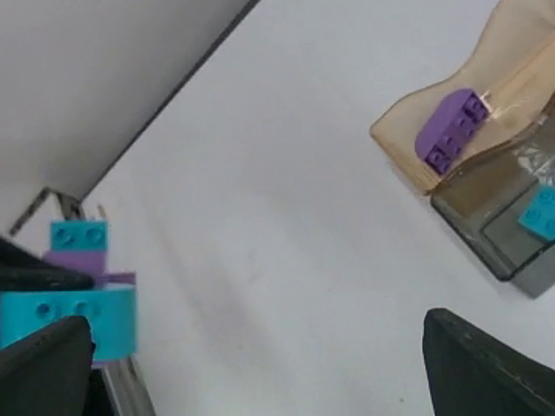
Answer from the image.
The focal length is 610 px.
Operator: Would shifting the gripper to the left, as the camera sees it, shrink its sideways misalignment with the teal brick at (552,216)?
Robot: no
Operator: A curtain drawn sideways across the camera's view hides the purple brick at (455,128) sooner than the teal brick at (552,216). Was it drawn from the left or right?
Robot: left
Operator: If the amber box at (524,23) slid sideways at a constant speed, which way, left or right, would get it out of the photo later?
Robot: left
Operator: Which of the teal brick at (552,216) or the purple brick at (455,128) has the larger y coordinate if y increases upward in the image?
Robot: the purple brick
